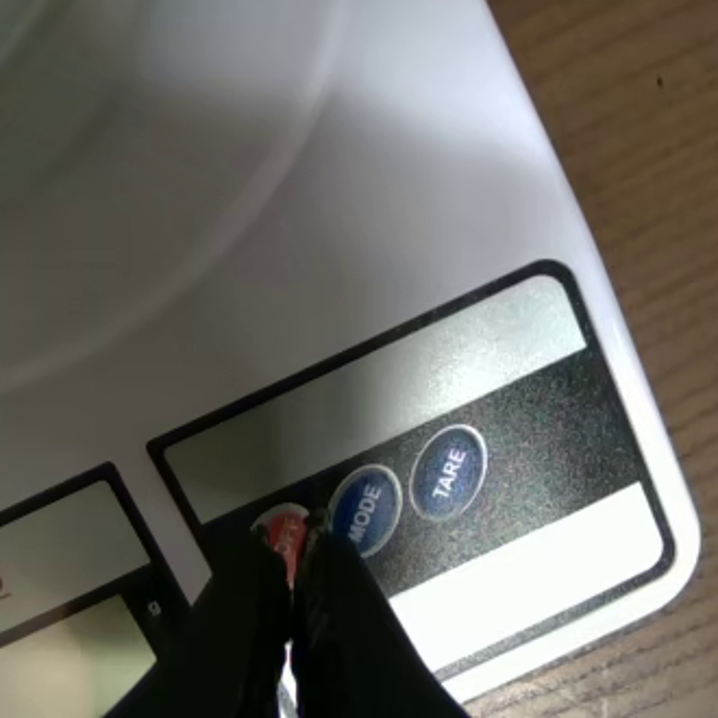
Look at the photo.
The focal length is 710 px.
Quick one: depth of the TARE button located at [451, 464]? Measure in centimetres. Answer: Close to 10.8cm.
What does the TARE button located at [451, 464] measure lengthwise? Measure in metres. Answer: Around 0.016m, longest side.
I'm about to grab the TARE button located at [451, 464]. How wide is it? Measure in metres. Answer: I'd estimate 0.011m.
